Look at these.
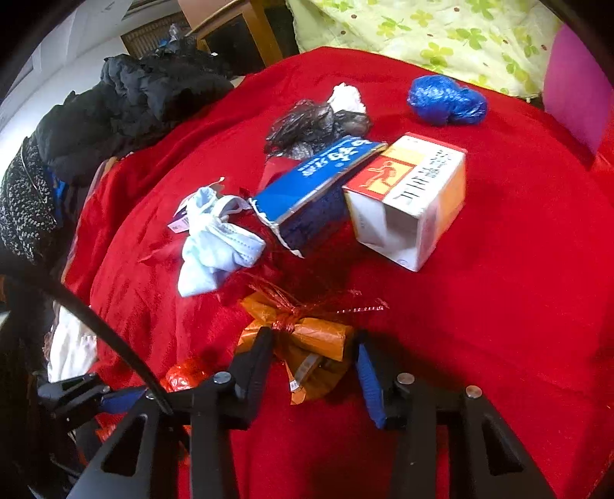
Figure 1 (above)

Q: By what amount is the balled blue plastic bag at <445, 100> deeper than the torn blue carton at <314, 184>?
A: It's 5.1 cm deeper.
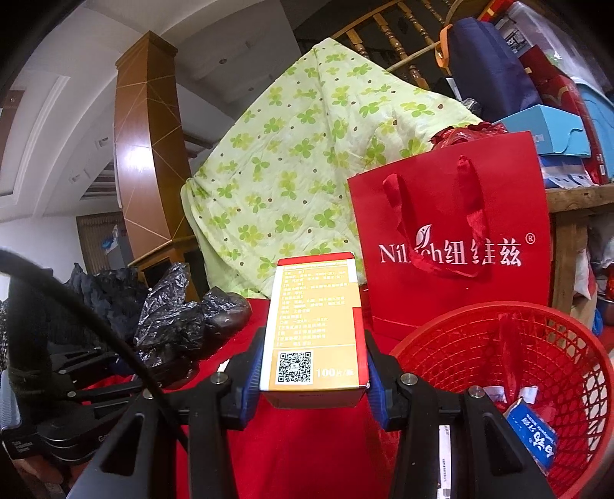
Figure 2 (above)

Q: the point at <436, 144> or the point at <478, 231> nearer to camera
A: It's the point at <478, 231>.
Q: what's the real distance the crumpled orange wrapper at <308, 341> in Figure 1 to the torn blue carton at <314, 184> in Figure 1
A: I'd say 8.4 cm.
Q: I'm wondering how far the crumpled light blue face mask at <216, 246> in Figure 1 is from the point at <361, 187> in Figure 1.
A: Looks like 8.6 cm.
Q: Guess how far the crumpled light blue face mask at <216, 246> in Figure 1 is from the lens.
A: Estimated at 12.5 cm.
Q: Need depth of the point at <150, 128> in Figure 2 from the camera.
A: Roughly 94.3 cm from the viewpoint.
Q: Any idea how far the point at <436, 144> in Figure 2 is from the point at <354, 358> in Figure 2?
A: It comes to 52.0 cm.
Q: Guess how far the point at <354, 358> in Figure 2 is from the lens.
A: It's 9.2 cm away.
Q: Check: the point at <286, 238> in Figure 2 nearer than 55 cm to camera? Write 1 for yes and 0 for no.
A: 0
